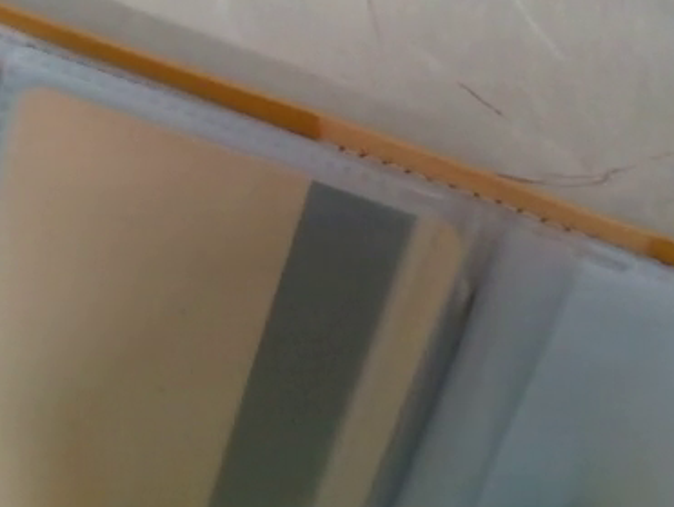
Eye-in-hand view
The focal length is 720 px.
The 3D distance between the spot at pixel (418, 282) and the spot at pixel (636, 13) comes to 4 cm.
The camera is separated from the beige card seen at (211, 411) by 9 cm.
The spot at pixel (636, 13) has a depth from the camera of 9 cm.
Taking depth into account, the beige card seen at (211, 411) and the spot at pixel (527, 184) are 5 cm apart.
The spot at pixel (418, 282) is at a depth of 9 cm.
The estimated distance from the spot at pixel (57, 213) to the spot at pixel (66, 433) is 3 cm.
